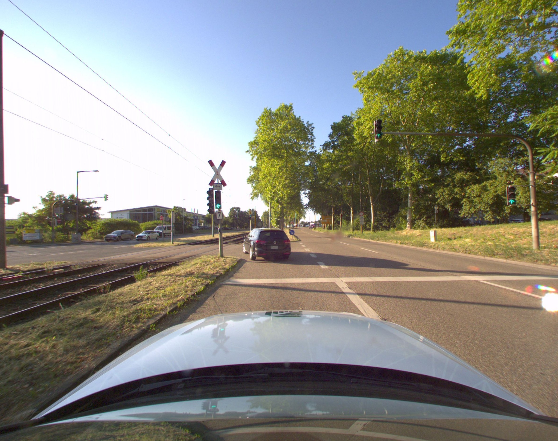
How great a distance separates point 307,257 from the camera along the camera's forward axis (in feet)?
35.8

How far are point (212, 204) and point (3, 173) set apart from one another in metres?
28.5

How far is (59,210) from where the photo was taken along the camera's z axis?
2954cm

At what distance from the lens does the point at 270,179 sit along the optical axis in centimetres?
3172

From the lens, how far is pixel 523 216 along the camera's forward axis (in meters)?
21.9

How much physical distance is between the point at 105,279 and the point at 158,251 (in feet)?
28.9

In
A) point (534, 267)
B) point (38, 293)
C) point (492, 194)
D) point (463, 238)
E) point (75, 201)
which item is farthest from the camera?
point (75, 201)

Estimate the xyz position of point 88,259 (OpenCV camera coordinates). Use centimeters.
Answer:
(-1072, 215, 1289)

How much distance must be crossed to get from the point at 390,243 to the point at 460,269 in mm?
12447

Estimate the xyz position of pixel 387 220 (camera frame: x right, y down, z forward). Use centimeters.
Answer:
(2134, -2, 4453)

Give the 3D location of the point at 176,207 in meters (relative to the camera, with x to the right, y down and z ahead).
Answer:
(-30.86, -3.91, 68.95)

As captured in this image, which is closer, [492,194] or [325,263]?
[325,263]

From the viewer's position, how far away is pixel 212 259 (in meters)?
9.88

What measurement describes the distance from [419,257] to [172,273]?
10724 millimetres

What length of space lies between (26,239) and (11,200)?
89.1ft

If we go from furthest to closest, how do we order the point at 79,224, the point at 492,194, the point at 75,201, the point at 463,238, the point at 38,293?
the point at 79,224 → the point at 75,201 → the point at 492,194 → the point at 463,238 → the point at 38,293

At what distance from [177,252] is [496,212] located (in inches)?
1062

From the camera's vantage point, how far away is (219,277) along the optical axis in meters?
6.77

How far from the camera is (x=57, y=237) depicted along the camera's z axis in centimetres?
3152

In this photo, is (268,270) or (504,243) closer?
(268,270)

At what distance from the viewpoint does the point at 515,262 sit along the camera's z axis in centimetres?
892

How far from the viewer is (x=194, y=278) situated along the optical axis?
614 cm

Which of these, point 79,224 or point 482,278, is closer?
point 482,278
